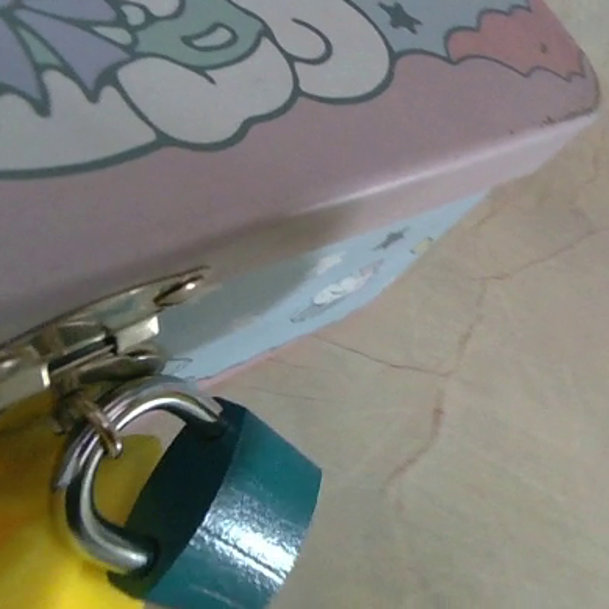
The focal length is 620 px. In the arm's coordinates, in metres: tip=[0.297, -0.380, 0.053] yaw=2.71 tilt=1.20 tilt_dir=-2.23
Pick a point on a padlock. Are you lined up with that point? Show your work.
Padlock: at (219, 508)
Spot straight below the gripper: (308, 519)
Offset right in the image ≈ -0.028 m
Offset up in the image ≈ -0.012 m
Image right, in the arm's axes = (cos(yaw), sin(yaw)) = (cos(2.71), sin(2.71)) = (-0.908, 0.418)
Image up, in the arm's axes = (-sin(yaw), cos(yaw)) = (-0.418, -0.908)
Move = offset right · image right + offset up · image up = -0.028 · (-0.908, 0.418) + (-0.012) · (-0.418, -0.908) = (0.030, -0.001) m
Goal = tip + move = (0.297, -0.380) + (0.030, -0.001) = (0.327, -0.381) m
Length of the move = √(0.030² + (-0.001)²) = 0.030 m
Lined up (within 0.02 m)? 0.030 ≥ 0.02, so no
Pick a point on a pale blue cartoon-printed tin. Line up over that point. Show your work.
Pale blue cartoon-printed tin: at (211, 47)
Spot straight below the gripper: (308, 519)
Offset right in the image ≈ -0.045 m
Offset up in the image ≈ 0.023 m
Image right, in the arm's axes = (cos(yaw), sin(yaw)) = (cos(2.71), sin(2.71)) = (-0.908, 0.418)
Image up, in the arm's axes = (-sin(yaw), cos(yaw)) = (-0.418, -0.908)
Move = offset right · image right + offset up · image up = -0.045 · (-0.908, 0.418) + 0.023 · (-0.418, -0.908) = (0.031, -0.040) m
Goal = tip + move = (0.297, -0.380) + (0.031, -0.040) = (0.328, -0.420) m
Length of the move = √(0.031² + (-0.040)²) = 0.051 m
Lined up to begin with (within 0.02 m)? 0.051 ≥ 0.02, so no
